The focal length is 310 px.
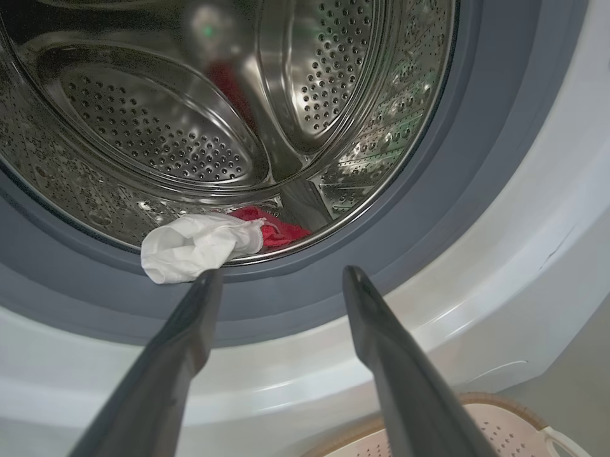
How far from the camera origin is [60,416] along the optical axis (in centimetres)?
21.4

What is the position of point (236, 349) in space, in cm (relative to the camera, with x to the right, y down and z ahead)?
(-5.7, 10.1, 25.2)

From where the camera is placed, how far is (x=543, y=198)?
7.91 inches

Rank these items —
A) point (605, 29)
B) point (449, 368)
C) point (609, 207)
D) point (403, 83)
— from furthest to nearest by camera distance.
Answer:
point (403, 83) → point (449, 368) → point (609, 207) → point (605, 29)

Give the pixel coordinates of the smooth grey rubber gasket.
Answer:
(279,305)

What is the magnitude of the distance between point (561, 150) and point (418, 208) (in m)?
0.091

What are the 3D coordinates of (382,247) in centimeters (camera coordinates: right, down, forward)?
(6.2, 1.6, 24.9)

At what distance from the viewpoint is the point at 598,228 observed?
213mm

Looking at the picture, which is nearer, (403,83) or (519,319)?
(519,319)

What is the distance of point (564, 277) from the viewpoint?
0.242 m

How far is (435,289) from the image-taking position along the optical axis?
0.250 metres

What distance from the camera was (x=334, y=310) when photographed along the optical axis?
0.259 metres

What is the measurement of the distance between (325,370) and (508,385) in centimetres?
28.5

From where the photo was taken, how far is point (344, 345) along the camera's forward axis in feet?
0.884

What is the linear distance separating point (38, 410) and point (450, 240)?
326mm

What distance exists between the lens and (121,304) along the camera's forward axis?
0.226 metres

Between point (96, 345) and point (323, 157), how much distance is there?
420mm

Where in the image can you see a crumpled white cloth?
(190,248)
